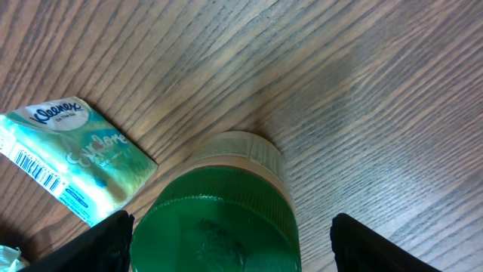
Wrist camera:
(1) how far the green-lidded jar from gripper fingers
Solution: 15 millimeters
